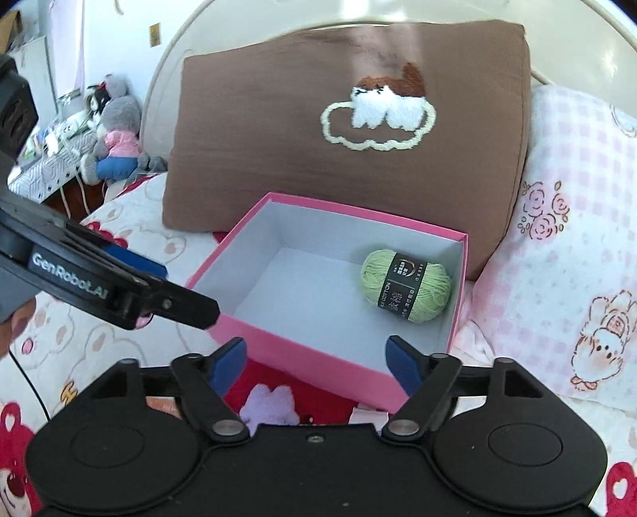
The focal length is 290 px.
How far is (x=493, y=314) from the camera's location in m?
0.32

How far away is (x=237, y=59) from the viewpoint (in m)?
0.42

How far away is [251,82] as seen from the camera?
40.6 centimetres

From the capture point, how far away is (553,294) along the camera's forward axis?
264mm

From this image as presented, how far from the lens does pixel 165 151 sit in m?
0.86

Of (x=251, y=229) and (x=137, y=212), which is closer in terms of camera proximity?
(x=251, y=229)

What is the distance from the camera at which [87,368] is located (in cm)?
35.5

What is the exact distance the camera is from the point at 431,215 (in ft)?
1.14

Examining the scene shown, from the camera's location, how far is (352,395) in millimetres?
303

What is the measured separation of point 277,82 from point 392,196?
25.4cm

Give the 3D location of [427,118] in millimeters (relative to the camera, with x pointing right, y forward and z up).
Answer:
(130, 289, 182)

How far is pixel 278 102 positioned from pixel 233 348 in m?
0.40

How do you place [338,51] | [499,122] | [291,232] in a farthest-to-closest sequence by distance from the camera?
[291,232]
[338,51]
[499,122]

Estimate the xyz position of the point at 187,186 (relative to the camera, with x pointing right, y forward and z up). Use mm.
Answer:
(-239, 502, 168)

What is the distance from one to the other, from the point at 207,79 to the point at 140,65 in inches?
26.47

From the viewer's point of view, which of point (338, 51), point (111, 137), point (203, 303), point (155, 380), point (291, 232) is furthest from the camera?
point (111, 137)

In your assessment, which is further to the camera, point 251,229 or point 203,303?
point 251,229

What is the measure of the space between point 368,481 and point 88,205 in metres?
1.35

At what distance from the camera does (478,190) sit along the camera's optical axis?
1.006ft

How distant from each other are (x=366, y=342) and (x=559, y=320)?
0.821ft

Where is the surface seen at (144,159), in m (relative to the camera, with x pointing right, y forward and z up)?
(-0.636, 0.912, 0.433)

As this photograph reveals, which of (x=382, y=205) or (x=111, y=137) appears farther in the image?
(x=111, y=137)

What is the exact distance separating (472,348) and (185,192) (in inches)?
21.28
